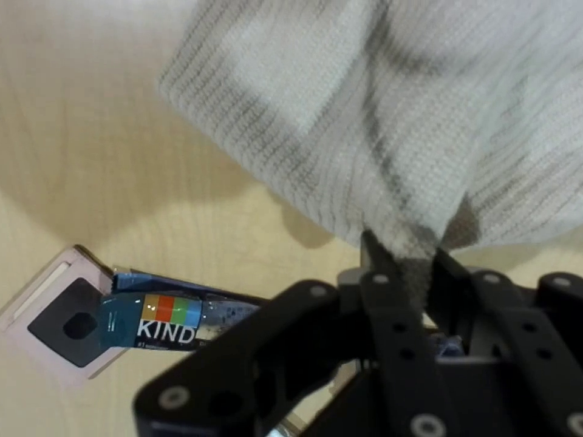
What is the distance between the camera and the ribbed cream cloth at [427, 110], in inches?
roughly 5.7in
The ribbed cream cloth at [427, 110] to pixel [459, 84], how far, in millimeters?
roughly 13mm
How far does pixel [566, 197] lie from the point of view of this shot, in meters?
roughly 0.151m
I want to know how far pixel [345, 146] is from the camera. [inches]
roughly 6.2in
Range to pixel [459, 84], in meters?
roughly 0.142m
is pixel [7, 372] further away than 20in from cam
no
